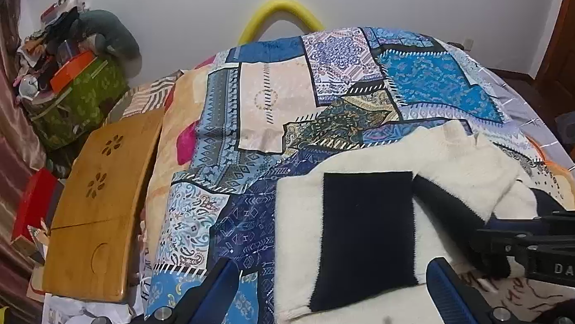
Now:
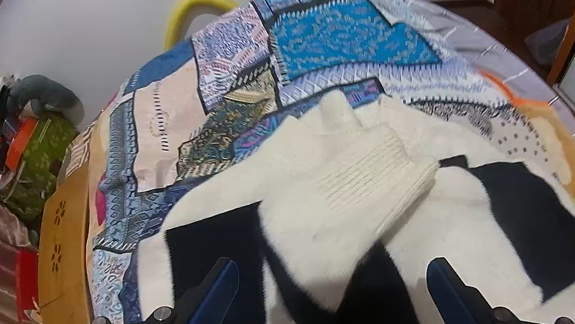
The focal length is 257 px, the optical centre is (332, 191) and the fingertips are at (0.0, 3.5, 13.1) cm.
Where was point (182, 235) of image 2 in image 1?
[338, 181]
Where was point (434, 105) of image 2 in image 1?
[502, 148]
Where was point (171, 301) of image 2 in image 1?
[320, 231]
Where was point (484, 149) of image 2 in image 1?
[529, 182]
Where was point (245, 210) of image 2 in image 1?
[401, 174]
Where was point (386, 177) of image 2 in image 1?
[493, 174]
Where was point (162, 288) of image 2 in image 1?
[308, 218]
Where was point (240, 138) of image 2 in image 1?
[366, 131]
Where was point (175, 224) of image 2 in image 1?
[332, 171]
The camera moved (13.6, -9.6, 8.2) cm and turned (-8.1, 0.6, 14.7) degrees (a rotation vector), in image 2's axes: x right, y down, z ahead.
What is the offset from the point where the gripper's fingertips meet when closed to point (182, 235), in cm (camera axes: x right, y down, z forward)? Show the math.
In image 1: (338, 181)
Lens distortion: too large to triangulate
Estimated depth ~ 20.4 cm
Right of the camera ~ -13.8 cm
Down from the camera ~ 4.0 cm
Offset = (right, down, depth) - fingertips = (-13.8, 4.0, 20.4) - (0.0, 3.5, 13.1) = (-13.8, 0.5, 7.3) cm
If I closed now, would that point be between the fingertips? no
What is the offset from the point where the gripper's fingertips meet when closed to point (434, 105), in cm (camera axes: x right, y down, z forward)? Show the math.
In image 1: (502, 148)
Lens distortion: too large to triangulate
Estimated depth ~ 26.5 cm
Right of the camera ~ 11.7 cm
Down from the camera ~ -9.8 cm
Offset = (right, down, depth) - fingertips = (11.7, -9.8, 26.5) - (0.0, 3.5, 13.1) = (11.7, -13.3, 13.4) cm
If I closed now, would that point be between the fingertips? no
